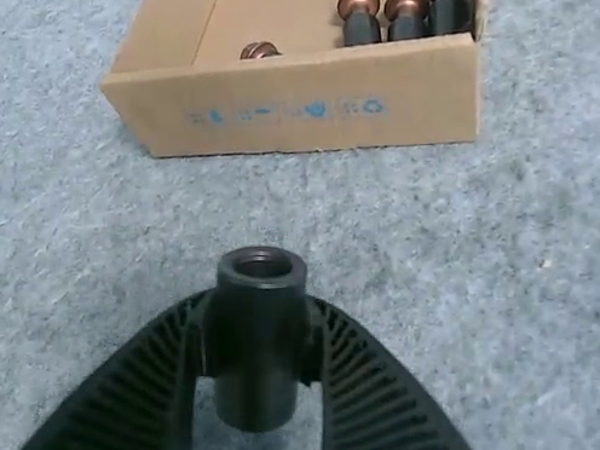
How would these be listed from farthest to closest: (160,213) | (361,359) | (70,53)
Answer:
1. (70,53)
2. (160,213)
3. (361,359)

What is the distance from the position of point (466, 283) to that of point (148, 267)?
13.1 cm

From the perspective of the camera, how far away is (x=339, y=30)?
279 millimetres

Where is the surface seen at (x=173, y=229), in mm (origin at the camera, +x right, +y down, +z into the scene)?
(-57, 2, 243)

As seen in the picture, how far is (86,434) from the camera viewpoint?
8.1 centimetres

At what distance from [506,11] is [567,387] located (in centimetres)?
17.2

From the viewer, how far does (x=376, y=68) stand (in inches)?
7.56

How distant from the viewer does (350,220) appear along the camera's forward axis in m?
0.217

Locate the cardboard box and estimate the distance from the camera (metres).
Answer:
(298, 110), 0.219 metres

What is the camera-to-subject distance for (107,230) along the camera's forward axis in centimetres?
25.5

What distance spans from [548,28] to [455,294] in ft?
0.435

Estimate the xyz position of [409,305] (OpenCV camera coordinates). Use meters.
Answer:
(0.038, 0.028, 0.190)

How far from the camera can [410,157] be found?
22.4 cm

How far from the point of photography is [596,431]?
15.5cm

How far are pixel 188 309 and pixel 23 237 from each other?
0.190 metres

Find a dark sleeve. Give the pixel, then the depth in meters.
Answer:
(263, 338), 0.114 meters

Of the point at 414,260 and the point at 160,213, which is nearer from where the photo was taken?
the point at 414,260

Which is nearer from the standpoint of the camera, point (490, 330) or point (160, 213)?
point (490, 330)

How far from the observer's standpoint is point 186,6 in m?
0.295
